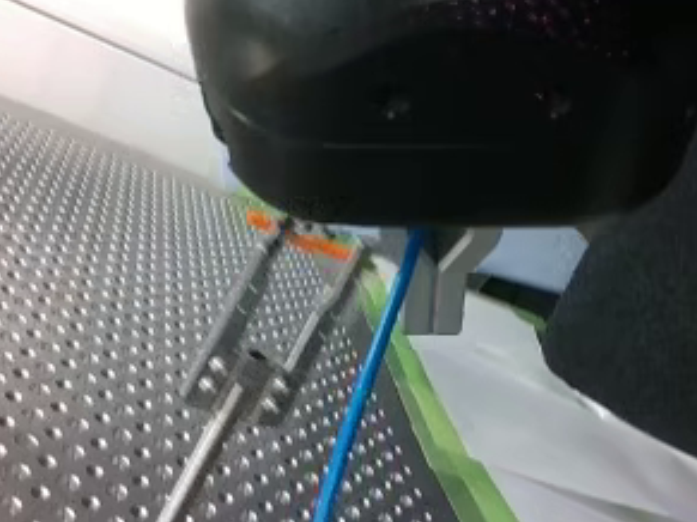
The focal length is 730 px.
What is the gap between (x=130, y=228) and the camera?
23.14 inches

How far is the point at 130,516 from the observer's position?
30.3 centimetres

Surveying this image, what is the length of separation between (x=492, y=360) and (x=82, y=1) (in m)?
0.858

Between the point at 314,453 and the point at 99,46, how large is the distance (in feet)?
3.177

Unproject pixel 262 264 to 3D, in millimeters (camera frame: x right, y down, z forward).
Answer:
(-23, 1, 196)

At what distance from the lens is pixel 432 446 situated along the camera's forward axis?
48.3cm

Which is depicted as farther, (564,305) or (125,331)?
(564,305)

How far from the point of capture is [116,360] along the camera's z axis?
405mm

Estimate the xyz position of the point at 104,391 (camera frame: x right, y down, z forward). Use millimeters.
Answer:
(-124, 66, 375)

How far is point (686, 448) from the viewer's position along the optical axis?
2.538 ft

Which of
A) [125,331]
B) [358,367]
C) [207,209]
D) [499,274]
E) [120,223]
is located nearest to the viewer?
[125,331]

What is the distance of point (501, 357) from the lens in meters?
0.761

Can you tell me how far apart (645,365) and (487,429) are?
1.093 ft

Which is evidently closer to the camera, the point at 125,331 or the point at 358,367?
the point at 125,331

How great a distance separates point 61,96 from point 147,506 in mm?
1017

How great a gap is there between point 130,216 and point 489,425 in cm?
34.0

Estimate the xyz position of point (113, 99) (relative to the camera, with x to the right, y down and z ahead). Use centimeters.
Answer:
(-38.1, -26.2, 121.0)

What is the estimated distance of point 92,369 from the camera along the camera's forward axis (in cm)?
38.7

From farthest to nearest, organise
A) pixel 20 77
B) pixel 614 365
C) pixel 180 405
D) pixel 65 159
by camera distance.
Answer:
1. pixel 20 77
2. pixel 614 365
3. pixel 65 159
4. pixel 180 405

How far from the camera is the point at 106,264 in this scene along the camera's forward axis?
0.510 m

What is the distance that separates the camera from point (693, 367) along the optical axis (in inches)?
30.52

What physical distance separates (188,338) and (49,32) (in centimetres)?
87.5
